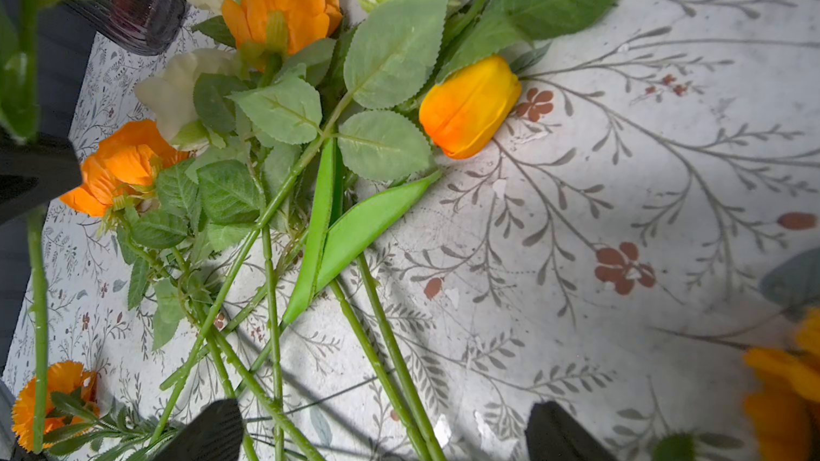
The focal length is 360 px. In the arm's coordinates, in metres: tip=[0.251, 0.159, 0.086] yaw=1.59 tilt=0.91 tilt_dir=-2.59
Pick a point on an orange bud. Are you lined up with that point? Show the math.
Orange bud: pixel (465, 107)
Where the gripper would land if lowered vertically: (489, 382)
Offset right in the picture ~ 0.010 m (as if seen from straight overhead; perspective puts the point's pixel left of the landing spot)
Offset up in the picture ~ 0.105 m
Picture right, in the arm's axes = (cos(yaw), sin(yaw)) = (cos(1.59), sin(1.59)) = (-0.019, 1.000)
Picture up, in the arm's axes = (-sin(yaw), cos(yaw)) = (-1.000, -0.019)
Move = offset right * picture right + offset up * picture up = 0.010 * (-0.019, 1.000) + 0.105 * (-1.000, -0.019) = (-0.105, 0.008) m
New position = tip + move = (0.251, 0.159) + (-0.105, 0.008) = (0.146, 0.167) m
Length of the move = sqrt((-0.105)**2 + 0.008**2) = 0.105 m
Lined up (within 0.02 m)? 0.105 >= 0.02, so no
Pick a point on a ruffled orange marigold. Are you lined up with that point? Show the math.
Ruffled orange marigold: pixel (119, 168)
Where the gripper would land if lowered vertically: (489, 382)
Offset right in the picture ~ -0.295 m
Offset up in the picture ~ 0.142 m
Picture right, in the arm's axes = (cos(yaw), sin(yaw)) = (cos(1.59), sin(1.59)) = (-0.019, 1.000)
Picture up, in the arm's axes = (-sin(yaw), cos(yaw)) = (-1.000, -0.019)
Move = offset right * picture right + offset up * picture up = -0.295 * (-0.019, 1.000) + 0.142 * (-1.000, -0.019) = (-0.136, -0.298) m
New position = tip + move = (0.251, 0.159) + (-0.136, -0.298) = (0.115, -0.139) m
Length of the move = sqrt((-0.136)**2 + (-0.298)**2) = 0.328 m
Lined up (within 0.02 m)? 0.328 >= 0.02, so no
